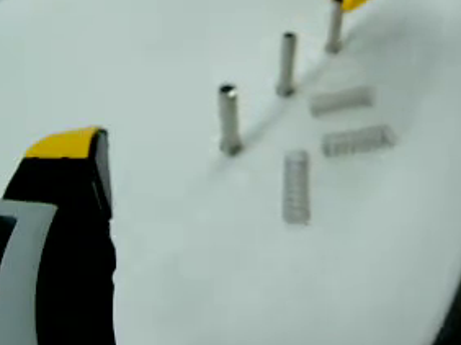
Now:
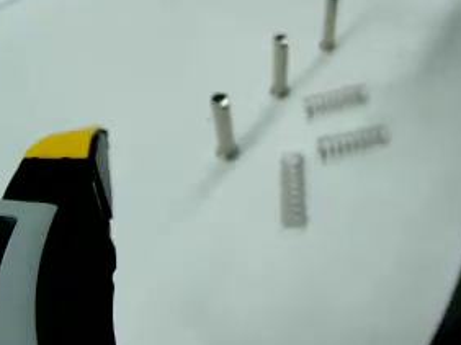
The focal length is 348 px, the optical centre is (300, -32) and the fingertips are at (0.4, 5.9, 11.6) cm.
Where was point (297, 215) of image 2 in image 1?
[300, 212]
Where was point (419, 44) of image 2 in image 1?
[424, 48]
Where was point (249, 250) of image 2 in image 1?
[250, 246]
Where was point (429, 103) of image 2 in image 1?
[433, 106]
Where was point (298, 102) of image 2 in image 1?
[303, 101]
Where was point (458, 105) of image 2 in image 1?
out of view
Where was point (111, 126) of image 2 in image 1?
[112, 125]
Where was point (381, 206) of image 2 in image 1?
[384, 206]
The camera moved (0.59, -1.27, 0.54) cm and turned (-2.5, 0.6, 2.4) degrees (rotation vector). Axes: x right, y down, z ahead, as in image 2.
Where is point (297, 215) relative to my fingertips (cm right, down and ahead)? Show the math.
Same point in image 1: (300, 212)
Lens distortion: too large to triangulate
Depth ≈ 17.8 cm
Right of the camera ≈ -0.2 cm
Down from the camera ≈ 15.5 cm
Offset = (right, down, depth) - fingertips = (-0.2, 15.5, 17.8) - (0.4, 5.9, 11.6) = (-0.6, 9.6, 6.2) cm
Would closing now pinch that exact spot? no
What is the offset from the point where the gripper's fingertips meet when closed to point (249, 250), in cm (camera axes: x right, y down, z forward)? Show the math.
Same point in image 1: (250, 246)
Lens distortion: too large to triangulate
Depth ≈ 15.2 cm
Right of the camera ≈ -3.0 cm
Down from the camera ≈ 16.5 cm
Offset = (right, down, depth) - fingertips = (-3.0, 16.5, 15.2) - (0.4, 5.9, 11.6) = (-3.4, 10.6, 3.6) cm
Would closing now pinch that exact spot? no
